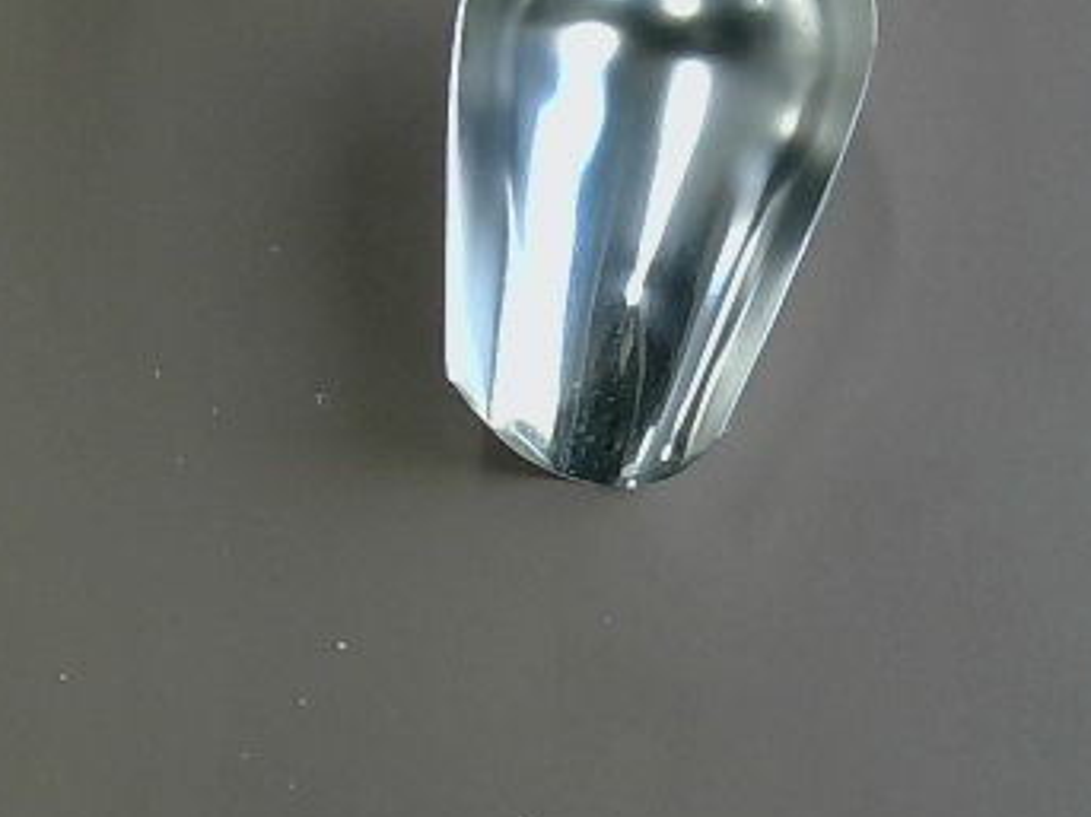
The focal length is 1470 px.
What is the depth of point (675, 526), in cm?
35.7
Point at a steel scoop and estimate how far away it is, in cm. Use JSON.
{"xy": [669, 4], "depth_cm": 35.3}
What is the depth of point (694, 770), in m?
0.346
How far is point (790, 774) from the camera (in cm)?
34.4
